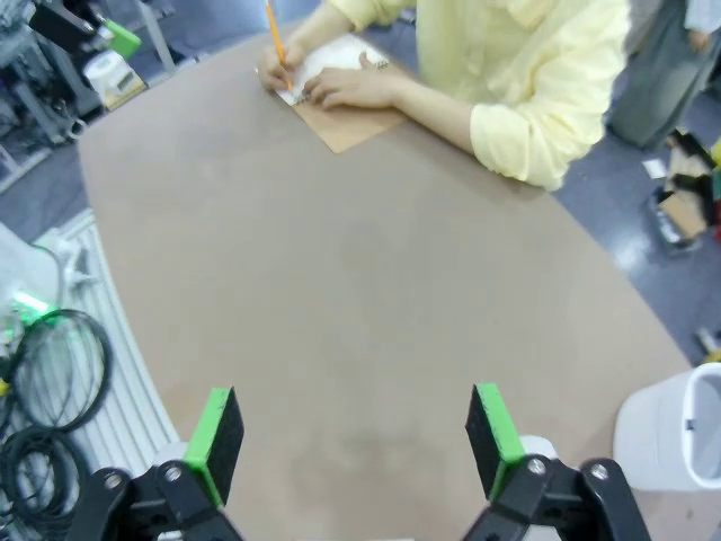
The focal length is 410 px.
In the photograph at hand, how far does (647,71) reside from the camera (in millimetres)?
1391

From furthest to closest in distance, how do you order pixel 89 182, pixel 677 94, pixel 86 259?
pixel 677 94
pixel 86 259
pixel 89 182

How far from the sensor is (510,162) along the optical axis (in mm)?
521

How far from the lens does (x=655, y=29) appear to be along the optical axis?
117.2 cm

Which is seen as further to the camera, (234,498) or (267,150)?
(267,150)

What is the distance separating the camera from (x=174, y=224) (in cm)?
54.2

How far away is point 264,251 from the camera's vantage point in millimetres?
520

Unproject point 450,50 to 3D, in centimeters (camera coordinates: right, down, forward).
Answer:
(16.4, -42.9, 66.7)

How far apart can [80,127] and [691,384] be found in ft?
8.261

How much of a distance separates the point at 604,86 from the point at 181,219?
62.8cm

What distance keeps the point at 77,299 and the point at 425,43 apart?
825mm

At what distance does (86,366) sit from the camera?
1.945 feet

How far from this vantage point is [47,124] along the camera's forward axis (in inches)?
65.53

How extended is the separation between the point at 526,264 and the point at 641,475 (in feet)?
0.998

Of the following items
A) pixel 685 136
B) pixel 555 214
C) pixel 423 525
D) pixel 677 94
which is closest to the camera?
pixel 423 525

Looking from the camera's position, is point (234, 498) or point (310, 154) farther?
point (310, 154)

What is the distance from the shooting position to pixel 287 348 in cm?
46.7

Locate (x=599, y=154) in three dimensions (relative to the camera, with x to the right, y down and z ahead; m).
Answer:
(1.213, -0.643, 1.776)

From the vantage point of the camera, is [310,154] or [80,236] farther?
[80,236]

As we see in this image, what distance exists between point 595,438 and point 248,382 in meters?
0.418

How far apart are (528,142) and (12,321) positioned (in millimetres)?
910

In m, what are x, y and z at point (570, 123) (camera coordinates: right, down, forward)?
(0.286, -0.216, 0.482)

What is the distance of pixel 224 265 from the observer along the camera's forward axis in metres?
0.513
